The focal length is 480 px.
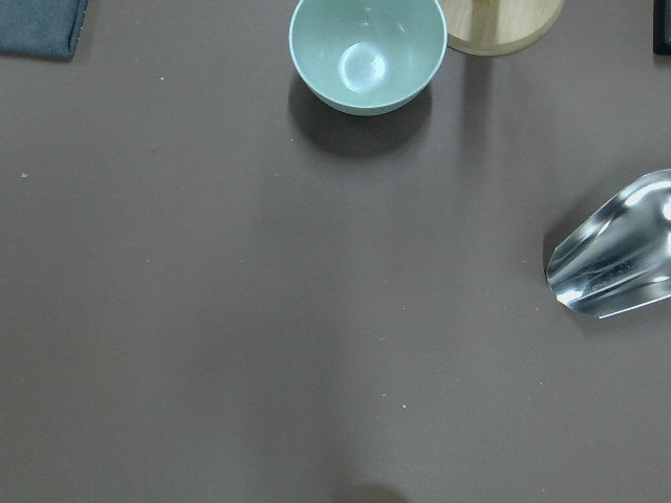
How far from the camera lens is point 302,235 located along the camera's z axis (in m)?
0.444

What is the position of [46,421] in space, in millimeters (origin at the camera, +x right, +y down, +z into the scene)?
(-256, 152, 427)

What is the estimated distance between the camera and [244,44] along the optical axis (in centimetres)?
47.6

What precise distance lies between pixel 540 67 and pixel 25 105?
19.73 inches

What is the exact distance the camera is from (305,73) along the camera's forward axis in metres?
0.426

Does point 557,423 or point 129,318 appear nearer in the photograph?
point 557,423

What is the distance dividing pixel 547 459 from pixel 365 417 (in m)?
0.155

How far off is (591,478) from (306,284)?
289 mm

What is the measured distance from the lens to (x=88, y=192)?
459 millimetres

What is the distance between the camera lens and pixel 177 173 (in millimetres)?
458

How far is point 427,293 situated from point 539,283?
0.324 feet

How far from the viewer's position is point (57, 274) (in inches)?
17.63

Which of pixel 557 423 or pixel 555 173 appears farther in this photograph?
pixel 555 173

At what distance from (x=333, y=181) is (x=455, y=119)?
5.05 inches

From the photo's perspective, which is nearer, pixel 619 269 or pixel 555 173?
pixel 619 269

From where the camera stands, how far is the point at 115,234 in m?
0.452

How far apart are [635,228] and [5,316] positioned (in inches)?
22.05

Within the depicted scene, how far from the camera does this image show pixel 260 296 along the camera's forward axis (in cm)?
43.7

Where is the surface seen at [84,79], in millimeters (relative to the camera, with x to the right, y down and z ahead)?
(-249, -169, 478)

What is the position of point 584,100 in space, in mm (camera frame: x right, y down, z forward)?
(231, -140, 452)

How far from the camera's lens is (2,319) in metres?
0.443
